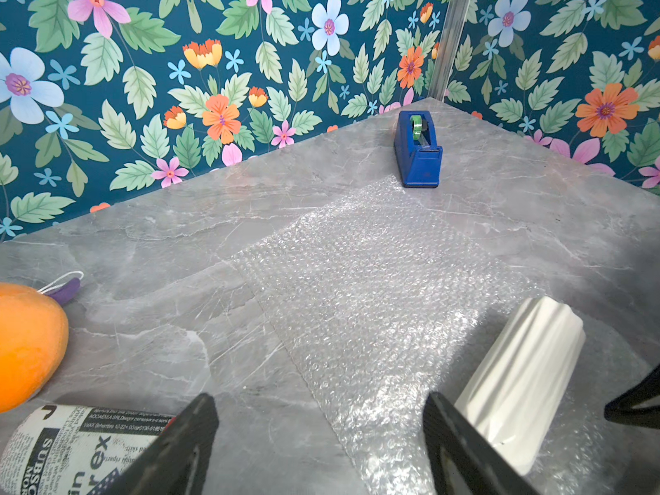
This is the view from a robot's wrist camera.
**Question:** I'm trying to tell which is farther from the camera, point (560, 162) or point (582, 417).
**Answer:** point (560, 162)

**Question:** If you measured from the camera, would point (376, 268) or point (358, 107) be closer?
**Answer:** point (376, 268)

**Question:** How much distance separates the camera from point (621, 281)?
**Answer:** 36.4 centimeters

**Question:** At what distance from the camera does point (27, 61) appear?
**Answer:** 36.1 centimeters

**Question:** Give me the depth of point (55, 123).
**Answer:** 40.8 centimeters

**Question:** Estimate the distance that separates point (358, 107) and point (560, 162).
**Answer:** 43.8 centimeters

